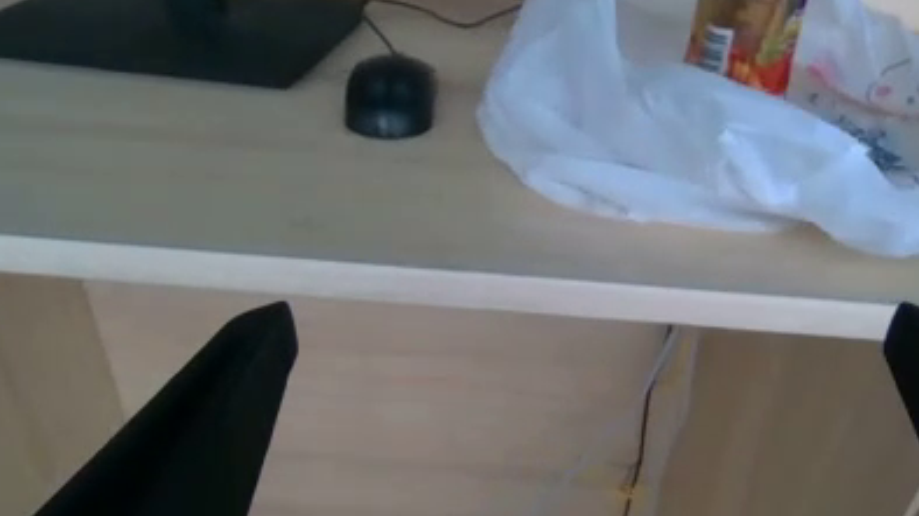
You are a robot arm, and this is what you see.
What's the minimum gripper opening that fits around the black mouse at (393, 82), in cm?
4.9 cm

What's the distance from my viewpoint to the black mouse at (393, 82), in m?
0.427 m

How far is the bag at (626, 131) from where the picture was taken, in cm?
35.7 cm

